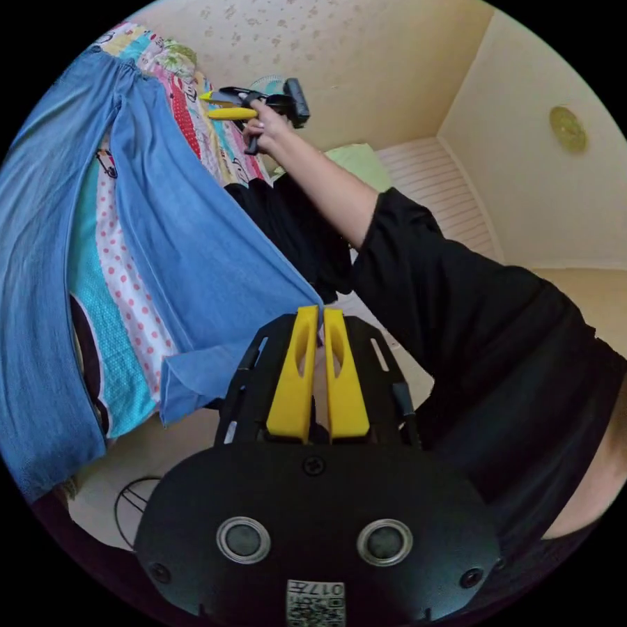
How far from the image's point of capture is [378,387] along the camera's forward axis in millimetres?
74

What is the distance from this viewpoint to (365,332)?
0.332 feet

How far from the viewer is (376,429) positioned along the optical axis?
59 mm

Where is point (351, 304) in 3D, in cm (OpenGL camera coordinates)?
(43.3, 10.7, -221.1)

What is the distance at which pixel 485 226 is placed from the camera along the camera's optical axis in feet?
5.230

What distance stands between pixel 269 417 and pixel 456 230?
2473 millimetres

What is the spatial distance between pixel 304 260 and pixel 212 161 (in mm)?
443

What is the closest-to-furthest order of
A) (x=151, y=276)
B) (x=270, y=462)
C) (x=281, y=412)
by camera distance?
1. (x=270, y=462)
2. (x=281, y=412)
3. (x=151, y=276)

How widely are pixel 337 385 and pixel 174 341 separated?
0.685 feet

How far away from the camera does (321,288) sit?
416 millimetres

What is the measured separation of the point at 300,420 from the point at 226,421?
28 millimetres

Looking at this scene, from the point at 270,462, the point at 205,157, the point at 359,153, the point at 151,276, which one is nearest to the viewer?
the point at 270,462

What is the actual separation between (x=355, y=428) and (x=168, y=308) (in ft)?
0.756

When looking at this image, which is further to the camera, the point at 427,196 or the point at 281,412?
the point at 427,196

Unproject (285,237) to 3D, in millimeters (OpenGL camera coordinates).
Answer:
(-57, 149, -371)

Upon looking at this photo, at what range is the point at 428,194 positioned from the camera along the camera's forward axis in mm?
1683

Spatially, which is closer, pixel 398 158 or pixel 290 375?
pixel 290 375

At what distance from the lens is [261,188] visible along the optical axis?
0.385 meters

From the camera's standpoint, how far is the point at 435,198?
65.94 inches

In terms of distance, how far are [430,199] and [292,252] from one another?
217.2cm

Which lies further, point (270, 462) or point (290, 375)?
point (290, 375)

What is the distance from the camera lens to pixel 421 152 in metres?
1.589

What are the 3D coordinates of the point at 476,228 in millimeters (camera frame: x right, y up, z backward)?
(1843, 972, -1633)
